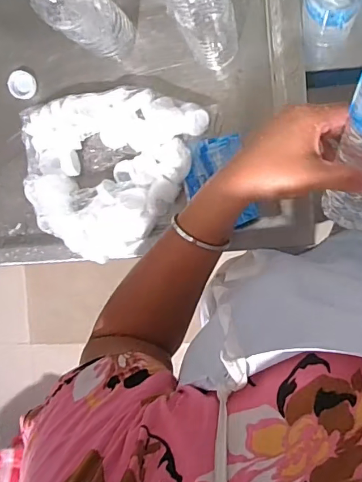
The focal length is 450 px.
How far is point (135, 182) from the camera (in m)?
0.506
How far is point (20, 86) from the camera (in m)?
0.540
